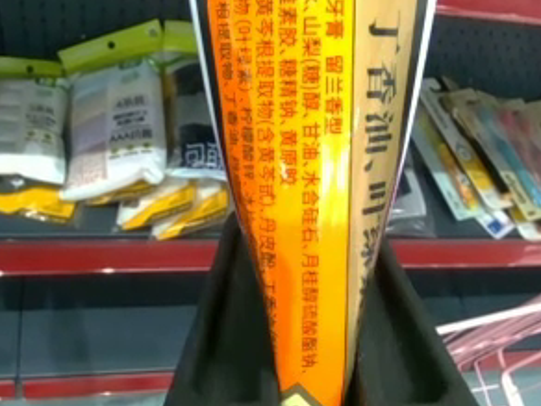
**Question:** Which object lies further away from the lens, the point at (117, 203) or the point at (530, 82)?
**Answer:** The point at (530, 82) is more distant.

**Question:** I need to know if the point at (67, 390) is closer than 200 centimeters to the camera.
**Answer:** yes

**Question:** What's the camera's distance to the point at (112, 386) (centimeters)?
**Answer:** 102.6 centimeters or so.

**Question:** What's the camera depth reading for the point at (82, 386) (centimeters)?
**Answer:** Depth: 101.1 centimeters.

